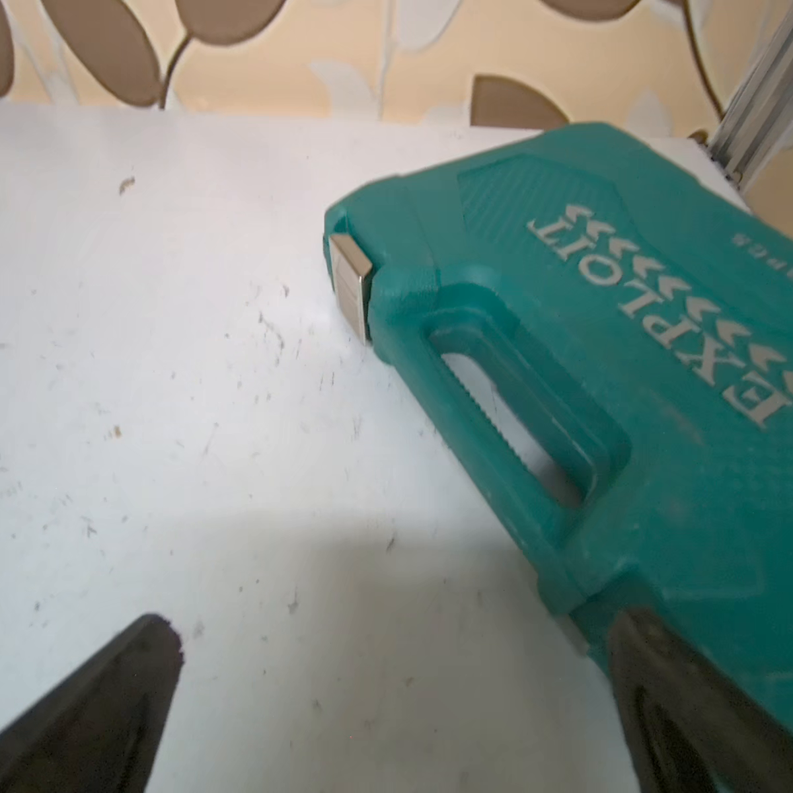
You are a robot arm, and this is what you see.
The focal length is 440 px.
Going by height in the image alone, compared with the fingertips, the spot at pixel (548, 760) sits lower.
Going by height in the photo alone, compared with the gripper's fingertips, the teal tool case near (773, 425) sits higher.
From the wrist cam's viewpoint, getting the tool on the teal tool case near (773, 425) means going up.
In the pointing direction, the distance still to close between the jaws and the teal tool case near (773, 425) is 6.4 cm.
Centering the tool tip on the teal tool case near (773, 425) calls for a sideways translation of 12.6 cm right.
